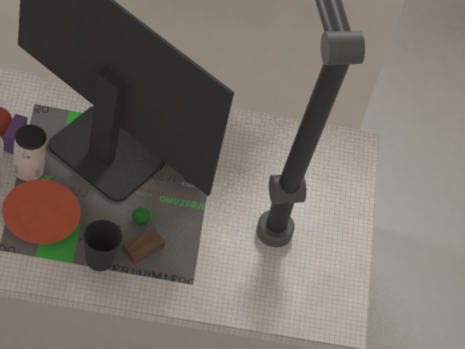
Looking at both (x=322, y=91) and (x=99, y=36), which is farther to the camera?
(x=99, y=36)

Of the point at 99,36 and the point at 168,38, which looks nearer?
the point at 99,36

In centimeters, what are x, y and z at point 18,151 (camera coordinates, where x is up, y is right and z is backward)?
(4.8, -44.6, -327.9)

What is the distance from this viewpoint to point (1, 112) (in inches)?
132.94

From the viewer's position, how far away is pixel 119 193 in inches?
132.30

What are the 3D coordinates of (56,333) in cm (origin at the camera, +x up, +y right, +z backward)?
(-40.3, -44.7, -399.4)

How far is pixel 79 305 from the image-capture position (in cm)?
321.3

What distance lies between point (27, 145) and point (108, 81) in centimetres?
22.7

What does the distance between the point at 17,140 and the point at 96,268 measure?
314mm

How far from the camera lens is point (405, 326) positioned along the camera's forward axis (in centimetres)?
415.6

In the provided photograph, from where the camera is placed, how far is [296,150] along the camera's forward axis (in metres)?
3.08

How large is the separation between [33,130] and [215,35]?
66.2 centimetres

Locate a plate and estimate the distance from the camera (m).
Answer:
(41, 211), 3.311 m

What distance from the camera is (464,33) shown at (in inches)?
189.02

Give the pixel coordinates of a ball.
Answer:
[141, 216]

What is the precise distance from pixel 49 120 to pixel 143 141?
28.2 cm

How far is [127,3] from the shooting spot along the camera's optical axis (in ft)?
12.20

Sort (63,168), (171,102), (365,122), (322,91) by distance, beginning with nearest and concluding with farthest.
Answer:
(322,91), (171,102), (63,168), (365,122)

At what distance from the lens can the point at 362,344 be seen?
3242mm
